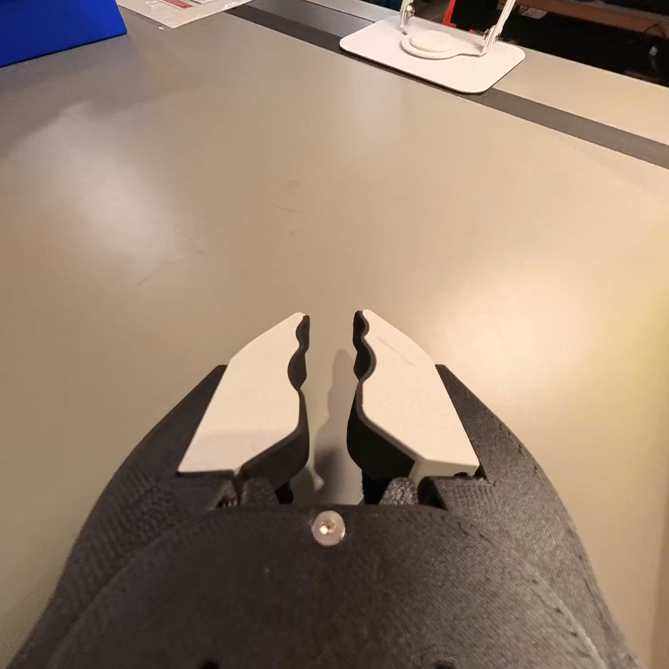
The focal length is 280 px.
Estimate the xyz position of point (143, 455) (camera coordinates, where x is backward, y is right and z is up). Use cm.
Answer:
(-6.6, -4.5, -2.8)

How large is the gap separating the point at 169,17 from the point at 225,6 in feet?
0.313

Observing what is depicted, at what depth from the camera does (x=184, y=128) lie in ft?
1.007

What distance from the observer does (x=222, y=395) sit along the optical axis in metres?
0.082

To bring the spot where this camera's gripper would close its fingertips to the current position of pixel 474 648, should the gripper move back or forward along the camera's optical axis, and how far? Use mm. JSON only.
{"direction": "back", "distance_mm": 107}

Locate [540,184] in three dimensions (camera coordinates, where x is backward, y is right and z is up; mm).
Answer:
(-267, 197, 143)

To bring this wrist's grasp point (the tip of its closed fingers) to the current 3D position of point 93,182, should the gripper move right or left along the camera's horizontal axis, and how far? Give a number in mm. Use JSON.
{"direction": "left", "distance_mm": 226}

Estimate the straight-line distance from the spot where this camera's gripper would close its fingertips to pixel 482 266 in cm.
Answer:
14.7

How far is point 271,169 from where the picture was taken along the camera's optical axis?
276 millimetres

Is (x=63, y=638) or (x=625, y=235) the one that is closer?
(x=63, y=638)

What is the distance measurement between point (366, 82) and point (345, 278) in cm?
31.7

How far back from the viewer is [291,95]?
34.1 centimetres

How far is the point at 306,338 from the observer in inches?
4.83

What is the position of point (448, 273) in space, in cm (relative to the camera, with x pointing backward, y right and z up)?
(-21.8, 8.9, 4.8)

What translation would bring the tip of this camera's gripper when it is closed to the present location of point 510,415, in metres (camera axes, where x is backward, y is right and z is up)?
(-0.024, 0.107, -0.057)

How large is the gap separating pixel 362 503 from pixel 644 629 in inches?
5.19

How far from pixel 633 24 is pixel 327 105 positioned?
55.28 inches

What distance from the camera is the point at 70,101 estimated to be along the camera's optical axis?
1.086 ft

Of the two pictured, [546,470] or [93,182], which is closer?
[546,470]

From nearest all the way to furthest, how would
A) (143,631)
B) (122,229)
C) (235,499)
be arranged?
1. (143,631)
2. (235,499)
3. (122,229)

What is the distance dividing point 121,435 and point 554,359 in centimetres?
27.2

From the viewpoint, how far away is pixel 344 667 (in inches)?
1.44

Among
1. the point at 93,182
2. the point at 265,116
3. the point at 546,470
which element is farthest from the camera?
the point at 265,116

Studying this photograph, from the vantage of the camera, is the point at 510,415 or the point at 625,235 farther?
the point at 625,235

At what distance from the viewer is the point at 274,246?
0.752 ft

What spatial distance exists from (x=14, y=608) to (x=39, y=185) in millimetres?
321

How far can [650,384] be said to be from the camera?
177 mm
